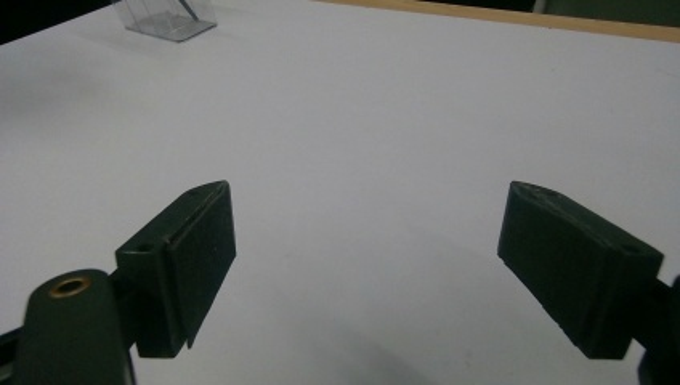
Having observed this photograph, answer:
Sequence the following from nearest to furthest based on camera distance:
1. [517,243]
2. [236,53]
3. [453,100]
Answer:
[517,243] < [453,100] < [236,53]

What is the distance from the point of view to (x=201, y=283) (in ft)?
0.258

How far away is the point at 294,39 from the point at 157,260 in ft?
1.160

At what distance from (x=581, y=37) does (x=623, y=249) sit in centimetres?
31.7

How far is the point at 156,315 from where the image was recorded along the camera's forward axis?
2.63 inches

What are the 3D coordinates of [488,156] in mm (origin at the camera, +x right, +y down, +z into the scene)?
(90, -22, 211)

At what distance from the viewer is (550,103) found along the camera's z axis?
24.1cm

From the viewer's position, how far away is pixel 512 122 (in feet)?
0.759

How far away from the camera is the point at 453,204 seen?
0.187 meters

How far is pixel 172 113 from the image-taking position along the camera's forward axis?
0.288 meters

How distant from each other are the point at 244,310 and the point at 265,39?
31.5cm

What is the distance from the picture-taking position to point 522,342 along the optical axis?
0.134 m

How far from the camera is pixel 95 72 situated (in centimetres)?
36.0

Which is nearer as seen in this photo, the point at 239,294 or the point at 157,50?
the point at 239,294

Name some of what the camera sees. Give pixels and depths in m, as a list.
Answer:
- organizer (164, 20): 0.384 m

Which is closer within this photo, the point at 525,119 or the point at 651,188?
the point at 651,188

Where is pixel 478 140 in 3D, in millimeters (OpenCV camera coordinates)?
(89, -33, 222)

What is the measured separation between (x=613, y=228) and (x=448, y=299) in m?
0.087
